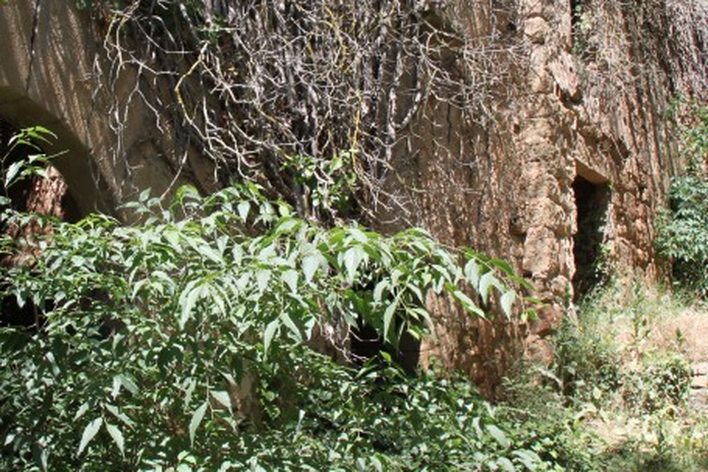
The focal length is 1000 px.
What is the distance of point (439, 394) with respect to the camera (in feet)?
10.4

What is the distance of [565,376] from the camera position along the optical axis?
257 inches

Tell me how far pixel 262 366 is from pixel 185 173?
1.30 m

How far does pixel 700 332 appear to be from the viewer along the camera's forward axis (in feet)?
26.7

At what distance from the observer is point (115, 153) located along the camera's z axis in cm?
353

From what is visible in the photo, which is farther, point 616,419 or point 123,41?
point 616,419

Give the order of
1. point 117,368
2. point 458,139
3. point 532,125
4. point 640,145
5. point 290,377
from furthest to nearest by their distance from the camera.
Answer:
point 640,145
point 532,125
point 458,139
point 290,377
point 117,368

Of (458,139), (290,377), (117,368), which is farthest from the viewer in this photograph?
(458,139)

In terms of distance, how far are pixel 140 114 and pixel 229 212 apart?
121 cm

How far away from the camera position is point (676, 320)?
8351mm

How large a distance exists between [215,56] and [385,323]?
1787mm

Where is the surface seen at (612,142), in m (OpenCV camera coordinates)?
(2.14, -0.78, 8.49)

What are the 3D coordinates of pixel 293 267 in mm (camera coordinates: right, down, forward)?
(-145, 73, 2381)

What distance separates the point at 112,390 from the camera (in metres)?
2.42

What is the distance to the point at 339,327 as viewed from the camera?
419 centimetres

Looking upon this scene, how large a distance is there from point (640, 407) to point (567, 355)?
0.55 meters

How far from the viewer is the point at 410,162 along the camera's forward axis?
5.12 meters

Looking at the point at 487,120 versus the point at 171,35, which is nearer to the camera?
the point at 171,35

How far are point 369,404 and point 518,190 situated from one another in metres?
3.75

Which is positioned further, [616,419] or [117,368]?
[616,419]

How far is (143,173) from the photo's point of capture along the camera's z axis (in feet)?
12.0

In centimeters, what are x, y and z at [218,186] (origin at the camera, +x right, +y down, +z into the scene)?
(-53, -20, 392)

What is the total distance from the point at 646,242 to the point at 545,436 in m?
5.44
